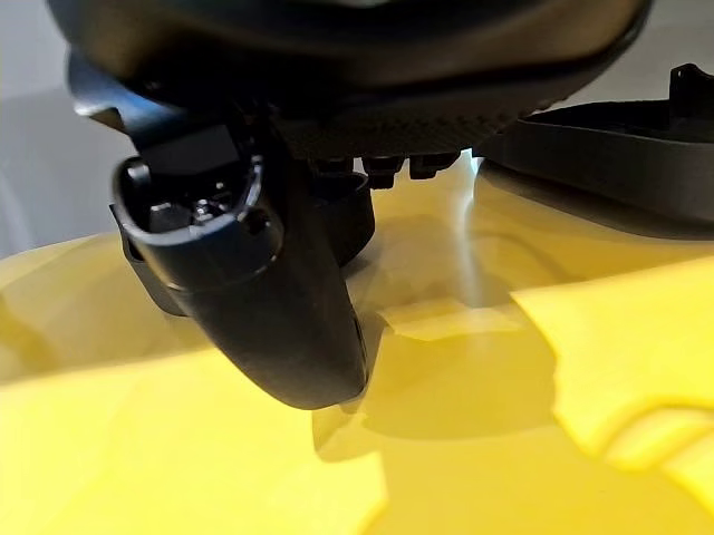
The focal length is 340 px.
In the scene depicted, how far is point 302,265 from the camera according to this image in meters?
0.059

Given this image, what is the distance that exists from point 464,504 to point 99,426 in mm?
112

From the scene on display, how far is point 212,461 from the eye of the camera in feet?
0.298

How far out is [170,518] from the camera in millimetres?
79

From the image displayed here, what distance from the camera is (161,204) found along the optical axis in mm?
52

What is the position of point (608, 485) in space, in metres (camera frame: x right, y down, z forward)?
(0.053, 0.043, 0.070)

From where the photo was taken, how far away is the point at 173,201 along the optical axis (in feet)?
0.171

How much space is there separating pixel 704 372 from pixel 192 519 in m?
0.133

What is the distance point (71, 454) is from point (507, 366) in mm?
134

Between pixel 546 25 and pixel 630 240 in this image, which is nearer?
pixel 546 25

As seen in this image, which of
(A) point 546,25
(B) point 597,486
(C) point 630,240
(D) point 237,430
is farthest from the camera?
(C) point 630,240

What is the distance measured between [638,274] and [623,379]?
5.4 centimetres

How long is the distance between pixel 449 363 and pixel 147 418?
0.097m

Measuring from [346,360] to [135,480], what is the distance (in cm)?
6.9

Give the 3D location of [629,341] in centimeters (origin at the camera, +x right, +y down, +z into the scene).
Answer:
(8.1, 1.9, 9.9)

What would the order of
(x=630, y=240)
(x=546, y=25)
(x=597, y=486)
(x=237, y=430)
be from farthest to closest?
(x=630, y=240) > (x=237, y=430) > (x=597, y=486) > (x=546, y=25)

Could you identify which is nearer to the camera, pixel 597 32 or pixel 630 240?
pixel 597 32

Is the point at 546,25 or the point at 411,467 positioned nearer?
the point at 546,25

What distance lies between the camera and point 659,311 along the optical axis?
10.7 centimetres

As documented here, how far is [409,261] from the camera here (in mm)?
159

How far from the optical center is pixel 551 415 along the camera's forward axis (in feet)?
0.278

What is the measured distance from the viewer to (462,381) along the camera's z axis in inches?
3.84

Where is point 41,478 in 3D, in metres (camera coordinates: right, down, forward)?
(-0.091, 0.058, 0.095)
